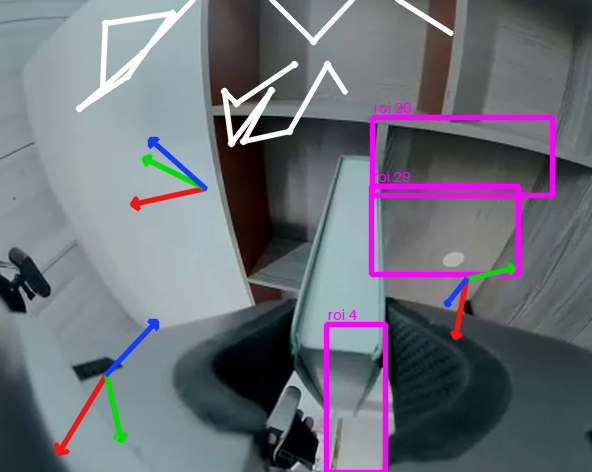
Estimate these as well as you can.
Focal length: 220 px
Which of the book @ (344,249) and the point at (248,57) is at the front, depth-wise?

book @ (344,249)

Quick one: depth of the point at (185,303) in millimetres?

978

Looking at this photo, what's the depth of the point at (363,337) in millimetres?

83

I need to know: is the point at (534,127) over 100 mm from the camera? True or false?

true

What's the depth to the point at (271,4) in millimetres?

224

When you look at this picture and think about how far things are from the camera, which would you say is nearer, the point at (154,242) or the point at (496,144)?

point at (496,144)

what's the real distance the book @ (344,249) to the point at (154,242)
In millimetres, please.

818

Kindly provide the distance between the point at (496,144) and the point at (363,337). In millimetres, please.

392

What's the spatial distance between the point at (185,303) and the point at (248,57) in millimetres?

1013

